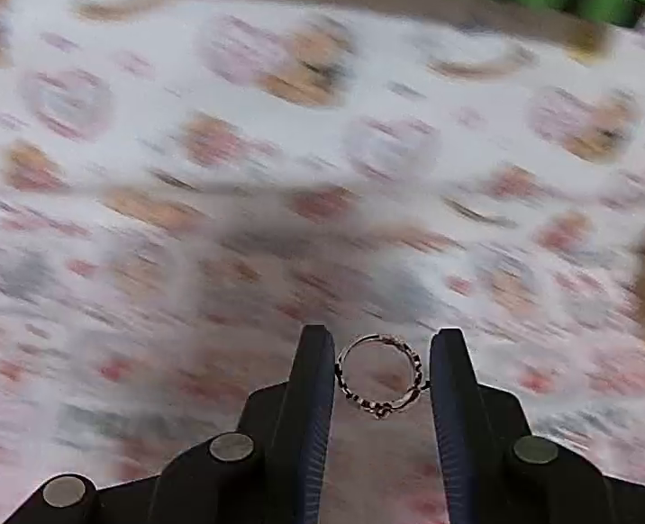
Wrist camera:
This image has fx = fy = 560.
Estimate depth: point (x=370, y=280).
Approximately 25.3 cm
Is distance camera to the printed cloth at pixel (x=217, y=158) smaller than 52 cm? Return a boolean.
True
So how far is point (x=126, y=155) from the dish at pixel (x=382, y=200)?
Not in view
